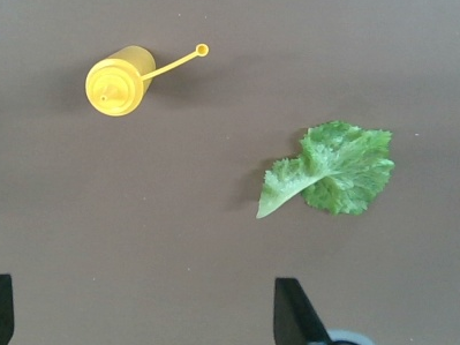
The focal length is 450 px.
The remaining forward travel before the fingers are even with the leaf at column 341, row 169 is 335 millimetres.
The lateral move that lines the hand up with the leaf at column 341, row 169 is 200 millimetres to the right.
